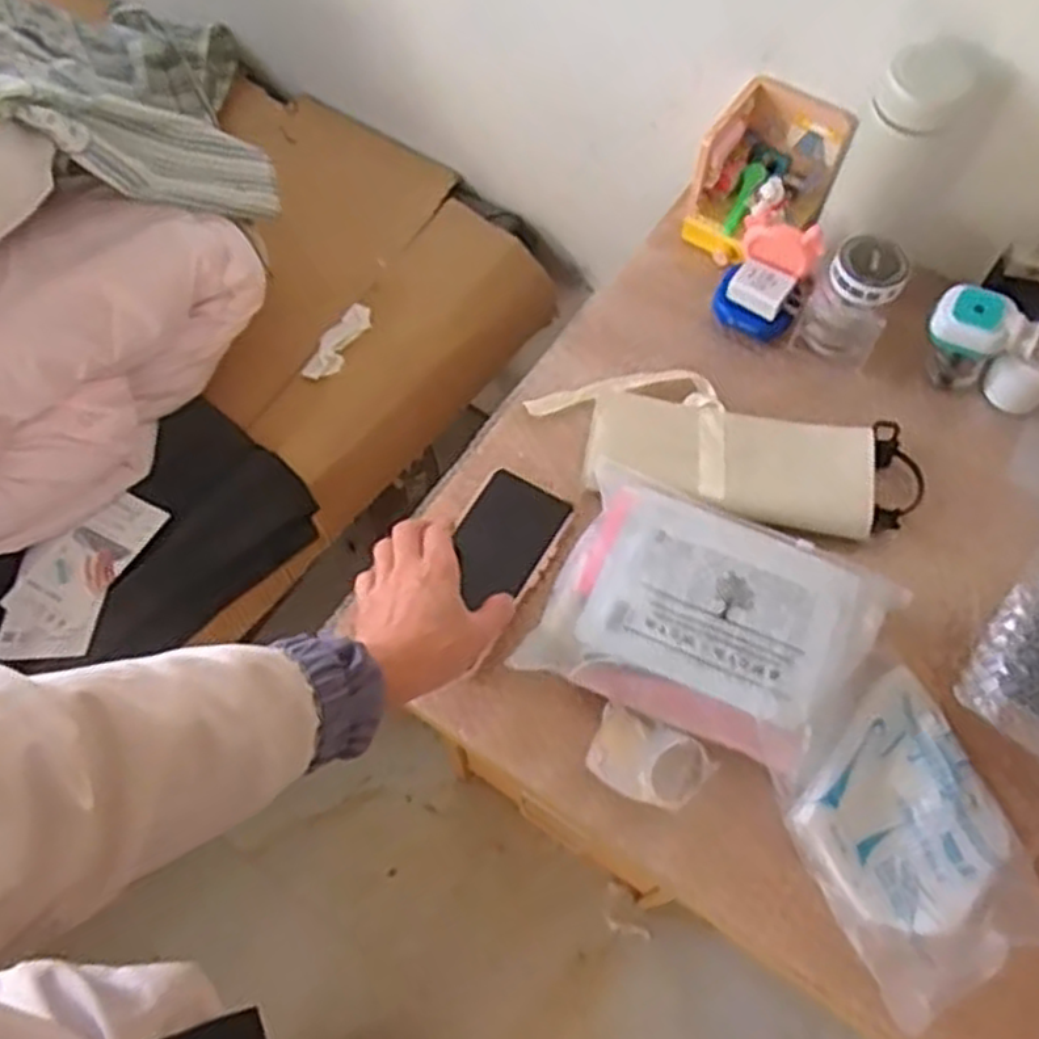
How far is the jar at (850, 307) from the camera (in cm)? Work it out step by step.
Endpoints: (884, 239), (821, 358)
Actual size ≈ 11.7 cm
Apparent size = √((884 − 821)² + (358 − 239)²) = 135 px
Focal length ≈ 930 px
Depth = focal length × actual size ÷ apparent size = 930 × 11.7 ÷ 135 = 80.6 cm
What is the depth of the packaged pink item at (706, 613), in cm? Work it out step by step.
Endpoints: (563, 562), (851, 684)
Actual size ≈ 23.5 cm
Apparent size = √((851 − 563)² + (684 − 562)²) = 313 px
Depth = focal length × actual size ÷ apparent size = 930 × 23.5 ÷ 313 = 69.8 cm
